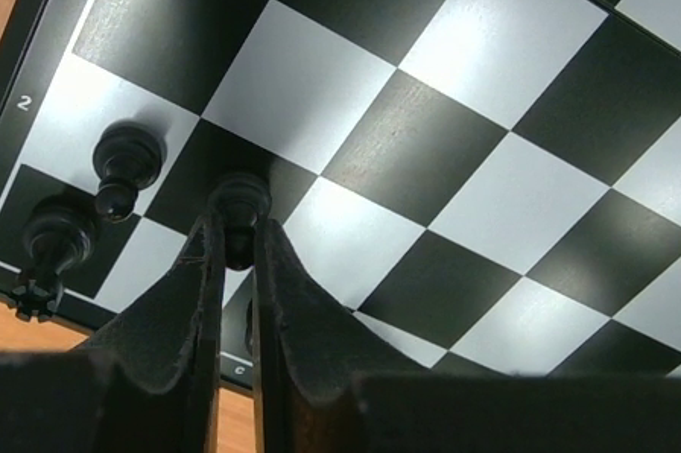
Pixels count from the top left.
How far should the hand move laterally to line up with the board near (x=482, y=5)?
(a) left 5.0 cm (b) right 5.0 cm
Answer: b
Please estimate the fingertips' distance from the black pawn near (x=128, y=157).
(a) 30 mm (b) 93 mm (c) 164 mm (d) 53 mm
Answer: a
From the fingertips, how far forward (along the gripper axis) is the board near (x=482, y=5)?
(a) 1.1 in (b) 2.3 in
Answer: a
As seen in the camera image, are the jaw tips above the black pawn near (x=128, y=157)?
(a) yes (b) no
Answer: b
